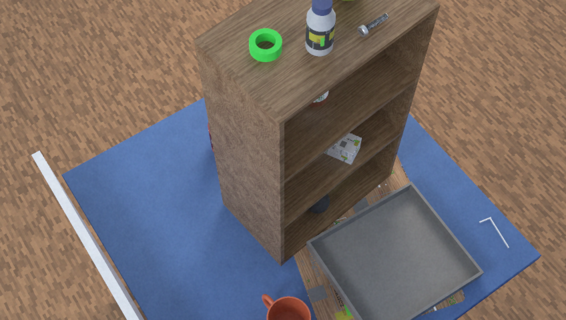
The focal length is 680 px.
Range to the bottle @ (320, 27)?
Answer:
The bottle @ (320, 27) is at a depth of 1.00 metres.
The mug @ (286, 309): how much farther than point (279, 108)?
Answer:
The depth of the mug @ (286, 309) minus the depth of point (279, 108) comes out to 0.43 metres.
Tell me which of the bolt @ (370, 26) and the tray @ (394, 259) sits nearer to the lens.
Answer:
Checking the bolt @ (370, 26) against the tray @ (394, 259), the one with less depth is the bolt.
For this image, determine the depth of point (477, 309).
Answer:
The camera sees point (477, 309) at a depth of 2.31 metres.
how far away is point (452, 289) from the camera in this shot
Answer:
The distance between the lens and point (452, 289) is 1.48 metres.
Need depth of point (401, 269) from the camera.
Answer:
The range from the camera to point (401, 269) is 1.51 metres.
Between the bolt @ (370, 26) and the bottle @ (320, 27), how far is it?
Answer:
The direct distance between the bottle @ (320, 27) and the bolt @ (370, 26) works out to 0.11 metres.
